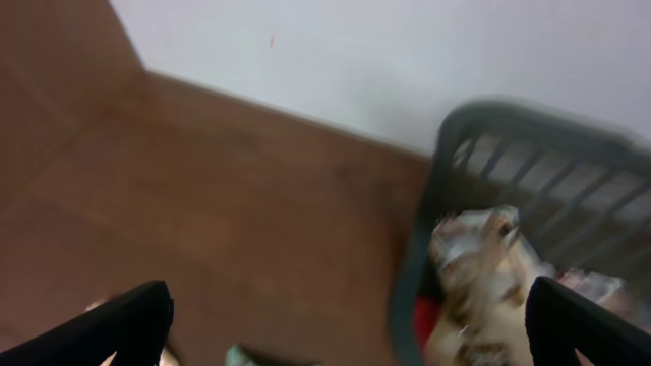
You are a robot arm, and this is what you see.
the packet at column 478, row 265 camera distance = 0.39 m.
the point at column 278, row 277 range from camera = 0.52 m.
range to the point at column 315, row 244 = 0.55 m.
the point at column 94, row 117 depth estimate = 0.69 m.
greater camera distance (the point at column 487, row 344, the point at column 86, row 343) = The point at column 487, row 344.
